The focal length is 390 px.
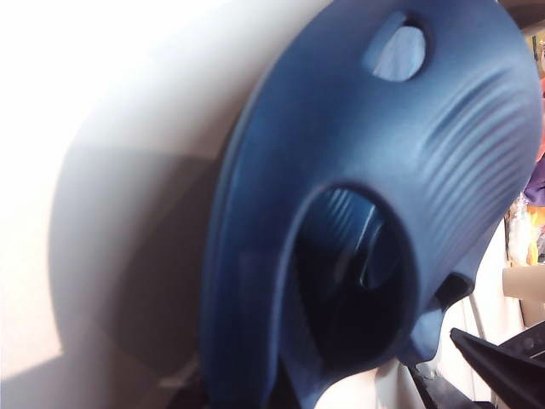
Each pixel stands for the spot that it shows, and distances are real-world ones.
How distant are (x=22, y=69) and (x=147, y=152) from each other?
0.038 m

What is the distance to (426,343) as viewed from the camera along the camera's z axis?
0.247 meters

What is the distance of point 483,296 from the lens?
534 mm

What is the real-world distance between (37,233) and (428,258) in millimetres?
103

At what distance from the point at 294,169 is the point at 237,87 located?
81 mm

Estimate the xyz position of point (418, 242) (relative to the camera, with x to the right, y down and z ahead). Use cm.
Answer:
(3.8, 1.0, 10.5)

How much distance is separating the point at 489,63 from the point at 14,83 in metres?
0.121

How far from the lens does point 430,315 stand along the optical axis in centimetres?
25.2

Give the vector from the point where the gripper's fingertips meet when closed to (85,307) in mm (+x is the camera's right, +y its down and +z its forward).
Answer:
(-42, -11, 7)

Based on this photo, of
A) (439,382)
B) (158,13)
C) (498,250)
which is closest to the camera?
(158,13)

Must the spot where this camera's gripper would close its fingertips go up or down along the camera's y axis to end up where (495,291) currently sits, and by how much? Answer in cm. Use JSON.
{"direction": "down", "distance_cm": 9.8}

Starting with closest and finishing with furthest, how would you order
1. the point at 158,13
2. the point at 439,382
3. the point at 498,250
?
the point at 158,13, the point at 439,382, the point at 498,250

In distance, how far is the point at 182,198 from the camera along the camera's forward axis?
0.130 metres

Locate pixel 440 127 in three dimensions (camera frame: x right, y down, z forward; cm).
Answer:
(4.3, -2.1, 10.3)

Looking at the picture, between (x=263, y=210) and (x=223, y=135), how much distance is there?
69 millimetres

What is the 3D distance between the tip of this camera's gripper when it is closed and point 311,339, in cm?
4.2

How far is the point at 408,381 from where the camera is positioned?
0.293 meters

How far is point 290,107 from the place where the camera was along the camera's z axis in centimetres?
9.0

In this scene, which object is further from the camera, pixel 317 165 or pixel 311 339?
pixel 311 339

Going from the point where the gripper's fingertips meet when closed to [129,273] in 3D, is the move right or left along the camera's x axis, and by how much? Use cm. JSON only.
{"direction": "left", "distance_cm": 3.4}

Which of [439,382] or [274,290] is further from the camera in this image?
[439,382]

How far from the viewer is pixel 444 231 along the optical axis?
0.369 ft

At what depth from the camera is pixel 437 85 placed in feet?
0.332

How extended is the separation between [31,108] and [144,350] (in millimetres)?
73

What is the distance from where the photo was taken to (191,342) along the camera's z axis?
129 millimetres

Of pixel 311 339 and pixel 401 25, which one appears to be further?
pixel 311 339

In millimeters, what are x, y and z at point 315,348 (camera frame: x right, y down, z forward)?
(12, 49, 132)
